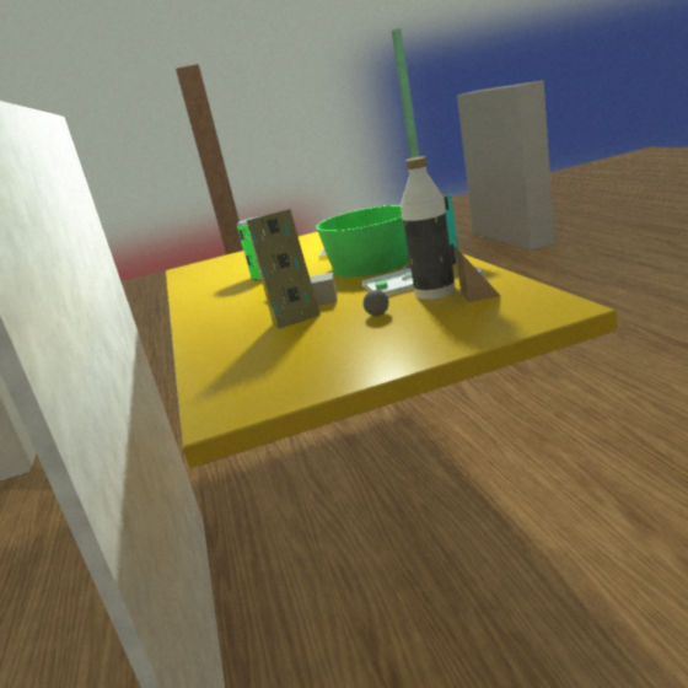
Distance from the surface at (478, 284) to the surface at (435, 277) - 71 millimetres
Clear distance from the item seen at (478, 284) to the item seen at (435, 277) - 8 millimetres
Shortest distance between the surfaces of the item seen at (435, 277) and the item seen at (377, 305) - 61 millimetres
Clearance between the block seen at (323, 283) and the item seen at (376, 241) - 88 millimetres
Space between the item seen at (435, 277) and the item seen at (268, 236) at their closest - 155 millimetres
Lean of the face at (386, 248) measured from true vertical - 10 degrees
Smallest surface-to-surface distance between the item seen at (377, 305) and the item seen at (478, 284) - 115 millimetres
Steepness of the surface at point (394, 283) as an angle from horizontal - 3 degrees
